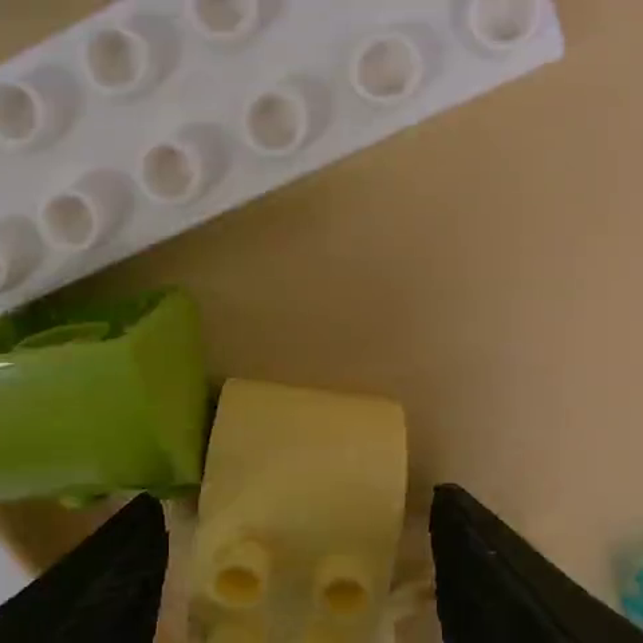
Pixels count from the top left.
### What's the forward offset of the white studded plate @ (221, 121) from the fingertips along the tool axis, in cm?
approx. 1.1 cm

### sideways move needed to align with the white studded plate @ (221, 121), in cm?
left 1.2 cm

### From the wrist cam's point of view, where is the yellow block @ (307, 449) relative to the gripper's aim, horizontally and vertically, in cm?
right 0.1 cm and up 2.0 cm

### Gripper frame: the white studded plate @ (221, 121)'s up/down offset from the tool axis, in cm?
up 6.6 cm

